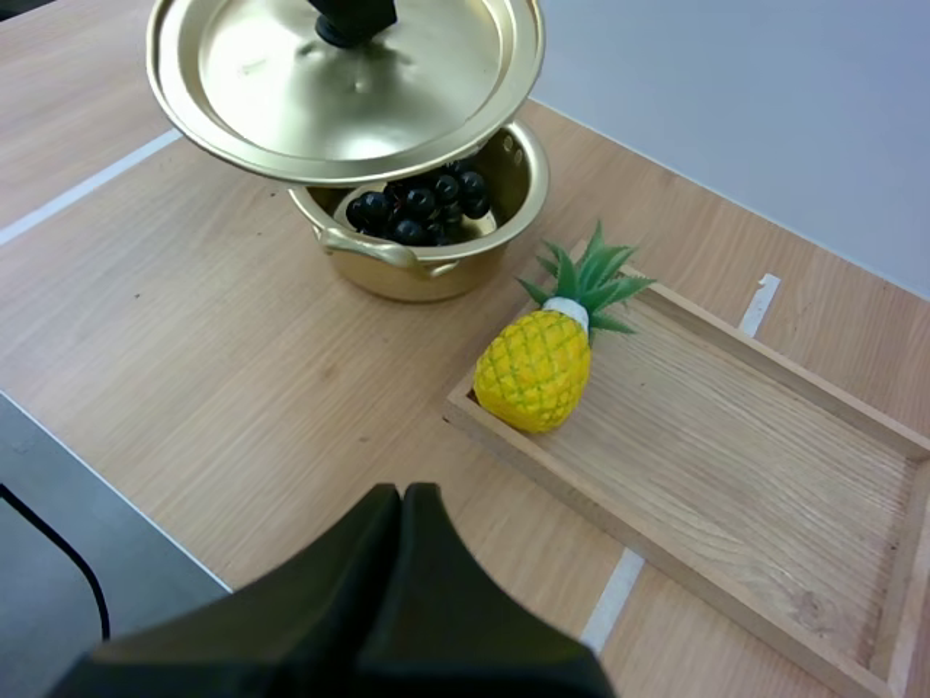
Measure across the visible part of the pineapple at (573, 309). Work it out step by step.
Real span ≈ 11.9 cm
Opposite edges: (497, 416), (619, 246)
Apparent span = √((619 - 497)² + (416 - 246)²) = 209 px
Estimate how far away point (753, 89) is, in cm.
40.5
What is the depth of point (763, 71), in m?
0.393
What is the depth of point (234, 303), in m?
0.368
